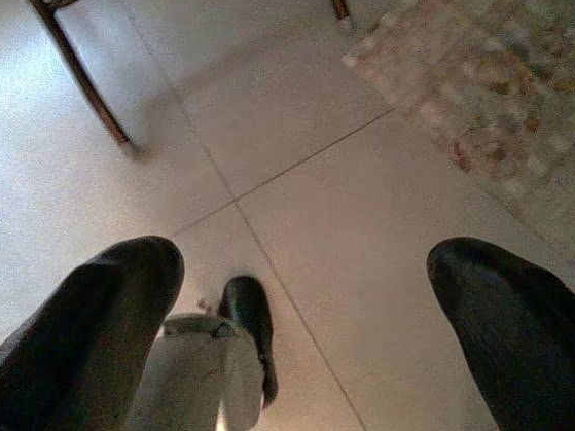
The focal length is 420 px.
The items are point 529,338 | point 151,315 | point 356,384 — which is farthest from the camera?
point 356,384

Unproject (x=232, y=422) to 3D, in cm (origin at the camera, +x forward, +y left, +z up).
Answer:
(30.7, 4.0, -15.0)

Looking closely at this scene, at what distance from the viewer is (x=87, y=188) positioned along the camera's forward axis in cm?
67.6

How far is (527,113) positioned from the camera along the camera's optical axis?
67.5 cm

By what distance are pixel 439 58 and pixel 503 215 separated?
276 mm

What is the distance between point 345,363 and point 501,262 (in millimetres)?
600

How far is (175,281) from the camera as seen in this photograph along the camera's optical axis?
0.102 m

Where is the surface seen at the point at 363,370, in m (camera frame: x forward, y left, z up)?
(0.637, -0.115, -0.234)

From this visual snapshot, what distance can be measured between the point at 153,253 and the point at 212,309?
582 millimetres

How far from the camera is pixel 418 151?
0.672m

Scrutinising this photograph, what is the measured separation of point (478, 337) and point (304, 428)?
2.044 feet

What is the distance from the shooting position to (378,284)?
0.647 metres

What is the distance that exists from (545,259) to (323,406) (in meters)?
0.411

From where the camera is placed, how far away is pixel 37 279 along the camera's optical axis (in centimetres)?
66.8

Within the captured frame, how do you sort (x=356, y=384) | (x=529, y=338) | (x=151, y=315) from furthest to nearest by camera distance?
(x=356, y=384) → (x=151, y=315) → (x=529, y=338)

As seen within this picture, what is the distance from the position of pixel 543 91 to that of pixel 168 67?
616mm

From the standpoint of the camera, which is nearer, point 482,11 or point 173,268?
point 173,268

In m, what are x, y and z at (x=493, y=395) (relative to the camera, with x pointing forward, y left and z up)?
(0.080, -0.039, -0.034)

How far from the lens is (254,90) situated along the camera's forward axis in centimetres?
68.0

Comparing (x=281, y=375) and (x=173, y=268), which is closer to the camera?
(x=173, y=268)

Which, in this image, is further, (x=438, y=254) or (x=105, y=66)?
(x=105, y=66)

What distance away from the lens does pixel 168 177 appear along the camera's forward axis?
0.671 meters

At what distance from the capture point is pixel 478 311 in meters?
0.084
